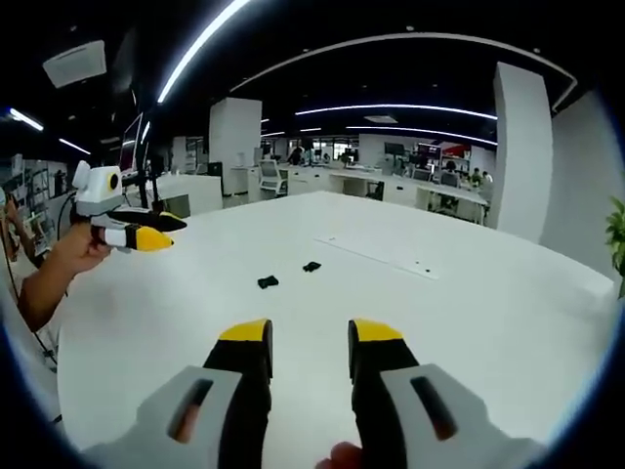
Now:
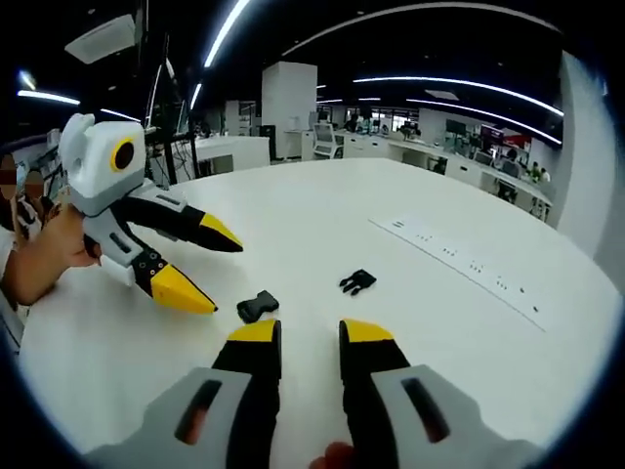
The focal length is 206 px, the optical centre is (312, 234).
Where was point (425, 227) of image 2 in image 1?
[351, 239]
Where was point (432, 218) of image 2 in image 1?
[357, 233]
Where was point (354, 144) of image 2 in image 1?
[297, 177]
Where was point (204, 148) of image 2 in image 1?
[163, 188]
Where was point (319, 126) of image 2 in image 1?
[264, 162]
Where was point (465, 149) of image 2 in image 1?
[406, 167]
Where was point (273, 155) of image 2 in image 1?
[223, 192]
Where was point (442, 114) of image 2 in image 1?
[381, 137]
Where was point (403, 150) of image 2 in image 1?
[344, 179]
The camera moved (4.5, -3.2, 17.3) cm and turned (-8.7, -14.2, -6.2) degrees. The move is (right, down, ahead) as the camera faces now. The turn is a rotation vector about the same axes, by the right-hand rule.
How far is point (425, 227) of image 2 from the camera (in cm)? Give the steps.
Same point in image 1: (351, 239)
Lens distortion: too large to triangulate
Depth ≈ 27.1 cm
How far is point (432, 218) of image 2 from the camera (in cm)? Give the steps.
Same point in image 1: (357, 233)
Lens distortion: too large to triangulate
Depth ≈ 30.0 cm
